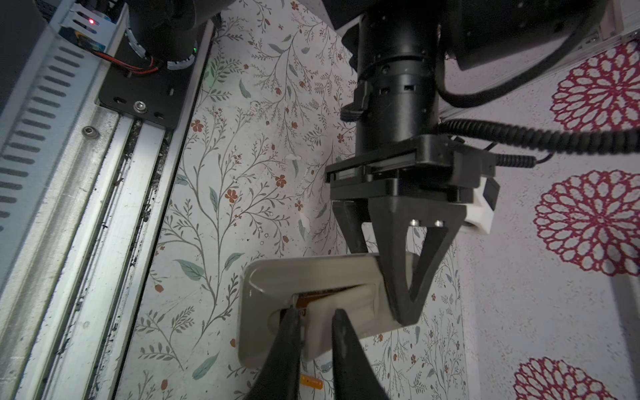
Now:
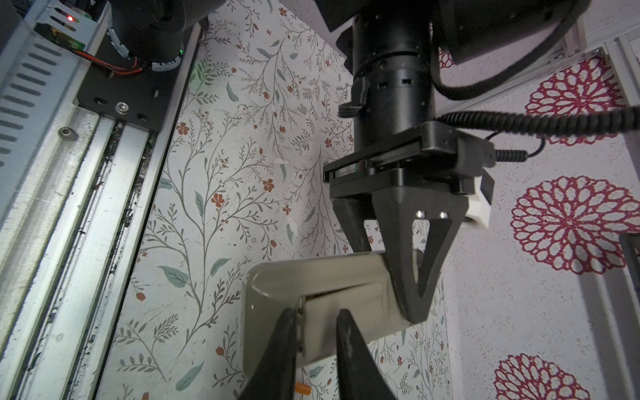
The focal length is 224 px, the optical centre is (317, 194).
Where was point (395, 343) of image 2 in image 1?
[409, 341]
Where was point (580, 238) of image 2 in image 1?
[613, 237]
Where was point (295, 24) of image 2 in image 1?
[307, 18]
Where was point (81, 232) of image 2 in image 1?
[104, 226]
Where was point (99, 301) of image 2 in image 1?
[121, 292]
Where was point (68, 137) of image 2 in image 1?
[91, 135]
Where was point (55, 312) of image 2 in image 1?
[82, 301]
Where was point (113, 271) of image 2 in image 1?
[133, 263]
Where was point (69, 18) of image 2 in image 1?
[90, 21]
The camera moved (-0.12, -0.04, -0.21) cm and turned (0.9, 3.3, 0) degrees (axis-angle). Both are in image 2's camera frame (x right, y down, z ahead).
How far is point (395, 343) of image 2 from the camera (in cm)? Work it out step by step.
Match in image 1: (409, 341)
Lens distortion: small, but non-square pixels can throw off triangulation
Depth by eye ≈ 46.1 cm
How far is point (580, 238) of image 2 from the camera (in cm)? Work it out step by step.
Match in image 1: (613, 237)
Lens distortion: small
With the camera's turn undone = (613, 237) rotated by (-0.9, -3.3, 0) degrees = (581, 238)
Parallax in x = 581 - 580 = 1 px, too small to triangulate
Depth by eye ≈ 49.6 cm
